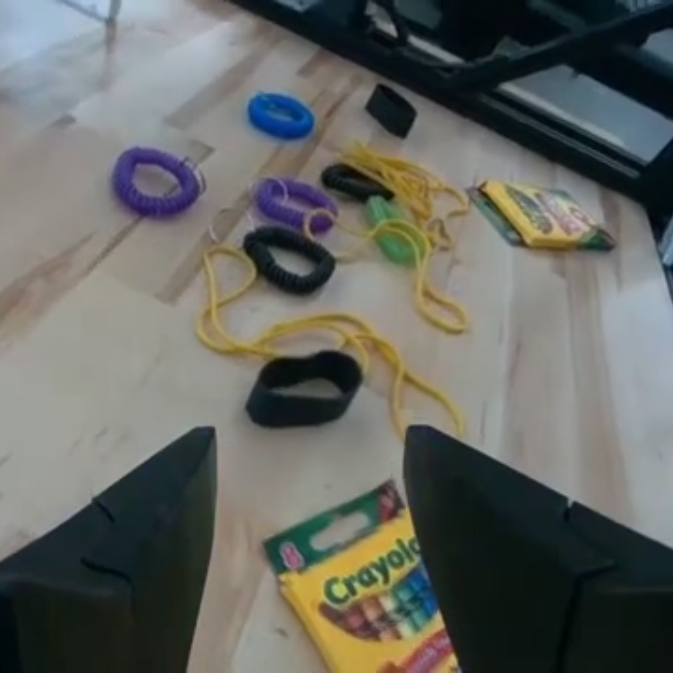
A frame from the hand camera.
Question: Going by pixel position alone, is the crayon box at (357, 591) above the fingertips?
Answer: no

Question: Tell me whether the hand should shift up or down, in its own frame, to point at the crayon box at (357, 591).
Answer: down

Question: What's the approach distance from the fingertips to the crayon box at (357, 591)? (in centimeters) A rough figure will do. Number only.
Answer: 7

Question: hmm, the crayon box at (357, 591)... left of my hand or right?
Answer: right

